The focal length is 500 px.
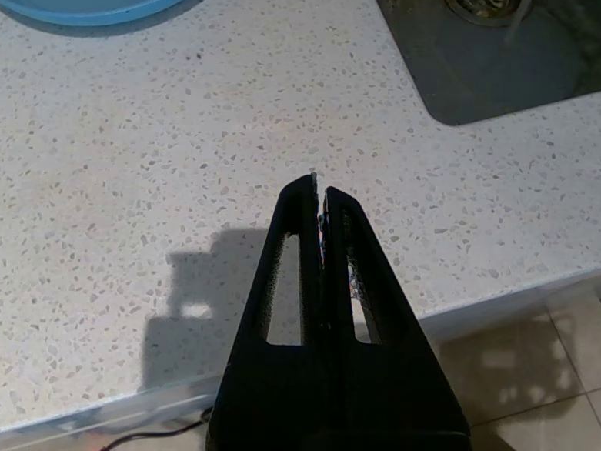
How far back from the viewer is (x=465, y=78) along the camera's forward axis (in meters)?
0.327

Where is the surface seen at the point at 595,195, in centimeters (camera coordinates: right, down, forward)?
(16.6, -1.7, 29.2)

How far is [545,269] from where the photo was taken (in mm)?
275

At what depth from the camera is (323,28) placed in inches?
12.94

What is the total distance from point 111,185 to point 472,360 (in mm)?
900

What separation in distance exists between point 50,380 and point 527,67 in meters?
0.344

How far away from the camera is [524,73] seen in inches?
13.24

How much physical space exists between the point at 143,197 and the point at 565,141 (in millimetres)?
248

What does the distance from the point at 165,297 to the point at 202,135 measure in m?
0.099

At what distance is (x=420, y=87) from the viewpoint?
318 mm

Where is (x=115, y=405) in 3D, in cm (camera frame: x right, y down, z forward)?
(-9.2, 8.9, 24.2)

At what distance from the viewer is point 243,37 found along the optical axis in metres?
0.322

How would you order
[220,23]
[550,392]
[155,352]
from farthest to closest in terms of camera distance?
[550,392]
[220,23]
[155,352]

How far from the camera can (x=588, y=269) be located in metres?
0.278

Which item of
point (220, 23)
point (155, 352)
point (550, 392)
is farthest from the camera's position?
point (550, 392)

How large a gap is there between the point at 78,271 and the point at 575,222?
0.273 m

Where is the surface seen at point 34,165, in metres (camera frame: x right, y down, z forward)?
(-0.155, -0.035, 0.280)

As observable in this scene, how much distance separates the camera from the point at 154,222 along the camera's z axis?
0.272 metres

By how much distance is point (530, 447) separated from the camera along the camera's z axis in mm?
953

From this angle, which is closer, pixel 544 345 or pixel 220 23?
pixel 220 23

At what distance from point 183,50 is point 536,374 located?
959 mm

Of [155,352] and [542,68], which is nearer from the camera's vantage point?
[155,352]

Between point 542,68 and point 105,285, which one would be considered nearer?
point 105,285
